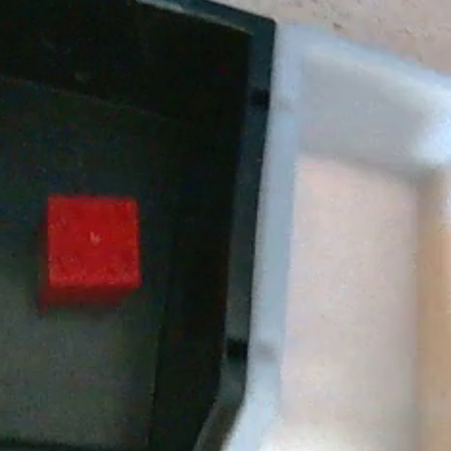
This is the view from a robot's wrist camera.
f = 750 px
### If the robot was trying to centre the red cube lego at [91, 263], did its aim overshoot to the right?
Yes

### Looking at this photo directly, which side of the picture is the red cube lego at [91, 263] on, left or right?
Left

